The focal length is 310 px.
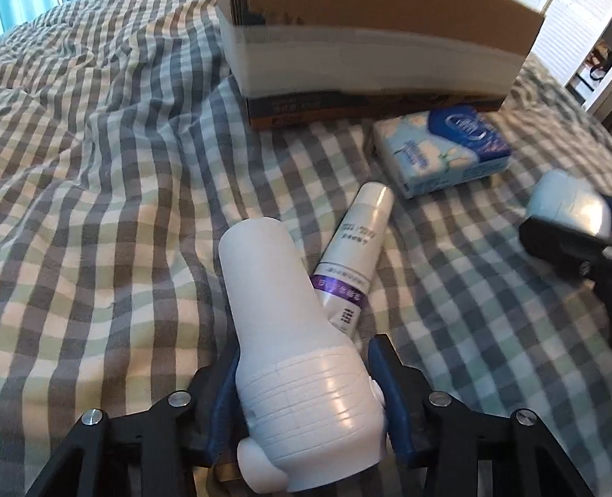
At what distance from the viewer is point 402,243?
0.160m

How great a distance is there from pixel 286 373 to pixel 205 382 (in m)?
0.027

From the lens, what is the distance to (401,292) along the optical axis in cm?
14.3

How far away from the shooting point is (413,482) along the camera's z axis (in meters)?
0.088

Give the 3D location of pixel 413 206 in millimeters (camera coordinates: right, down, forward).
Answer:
(60, -24, 164)

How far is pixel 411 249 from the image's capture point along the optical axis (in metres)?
0.157

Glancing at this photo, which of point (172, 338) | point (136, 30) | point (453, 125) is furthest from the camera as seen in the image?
point (136, 30)

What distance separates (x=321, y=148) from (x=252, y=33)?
7.9 cm

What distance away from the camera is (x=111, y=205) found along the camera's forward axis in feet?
0.421

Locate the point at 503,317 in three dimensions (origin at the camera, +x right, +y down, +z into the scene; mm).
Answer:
(90, 30, 116)

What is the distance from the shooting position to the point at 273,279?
0.343 ft

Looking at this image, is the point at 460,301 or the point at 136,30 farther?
the point at 136,30

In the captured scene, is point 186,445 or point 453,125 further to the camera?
point 453,125

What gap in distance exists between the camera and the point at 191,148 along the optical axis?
0.176 meters

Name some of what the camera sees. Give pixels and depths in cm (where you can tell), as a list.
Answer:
- checked bedspread [46, 172]
- white bottle [290, 350]: 8.4 cm
- purple band [340, 288]

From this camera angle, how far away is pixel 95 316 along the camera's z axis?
9.5 centimetres

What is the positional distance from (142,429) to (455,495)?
0.258ft

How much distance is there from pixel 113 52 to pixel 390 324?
349mm
